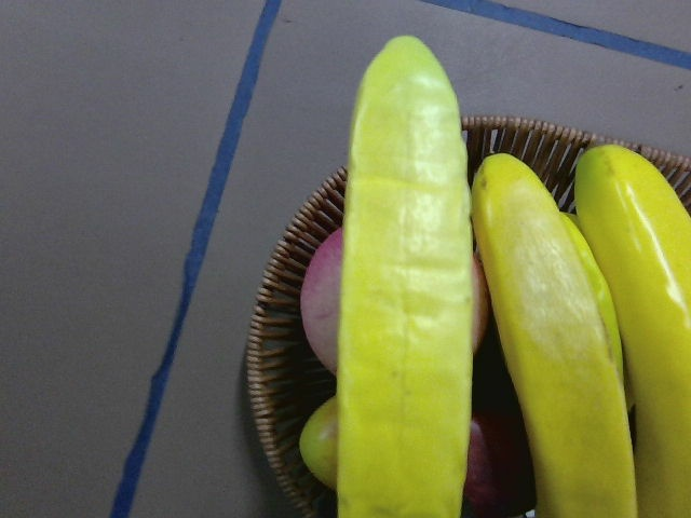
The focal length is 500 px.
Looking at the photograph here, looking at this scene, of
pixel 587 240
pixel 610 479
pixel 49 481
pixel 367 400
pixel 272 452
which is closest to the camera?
pixel 367 400

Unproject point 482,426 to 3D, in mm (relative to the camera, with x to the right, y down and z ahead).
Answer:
(51, 64, 187)

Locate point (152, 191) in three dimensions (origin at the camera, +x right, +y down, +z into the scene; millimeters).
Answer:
(-112, -38, 289)

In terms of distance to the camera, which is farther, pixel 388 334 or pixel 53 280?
pixel 53 280

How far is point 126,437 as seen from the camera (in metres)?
0.277

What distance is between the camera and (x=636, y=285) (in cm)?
19.3

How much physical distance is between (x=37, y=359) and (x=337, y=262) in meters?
0.196

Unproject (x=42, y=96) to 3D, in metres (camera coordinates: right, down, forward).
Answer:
(-0.180, -0.095, 0.294)

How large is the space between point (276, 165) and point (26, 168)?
0.481 ft

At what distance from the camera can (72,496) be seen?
274 mm

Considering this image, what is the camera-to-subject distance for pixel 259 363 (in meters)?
0.238

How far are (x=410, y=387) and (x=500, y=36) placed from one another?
24.8 cm

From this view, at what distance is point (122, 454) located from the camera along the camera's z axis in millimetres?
276

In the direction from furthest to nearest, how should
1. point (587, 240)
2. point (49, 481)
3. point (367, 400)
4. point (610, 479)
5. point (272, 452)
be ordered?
point (49, 481)
point (272, 452)
point (587, 240)
point (610, 479)
point (367, 400)

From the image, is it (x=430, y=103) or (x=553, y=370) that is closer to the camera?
(x=430, y=103)

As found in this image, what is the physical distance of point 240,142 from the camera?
0.290 m

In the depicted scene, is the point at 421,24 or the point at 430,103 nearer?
the point at 430,103

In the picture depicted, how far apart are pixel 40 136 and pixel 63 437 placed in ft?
0.569

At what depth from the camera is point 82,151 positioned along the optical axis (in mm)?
291

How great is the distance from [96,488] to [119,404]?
4.7cm

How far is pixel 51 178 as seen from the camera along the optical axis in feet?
0.952

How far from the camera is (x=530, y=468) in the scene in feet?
0.600

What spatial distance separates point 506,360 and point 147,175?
221 millimetres
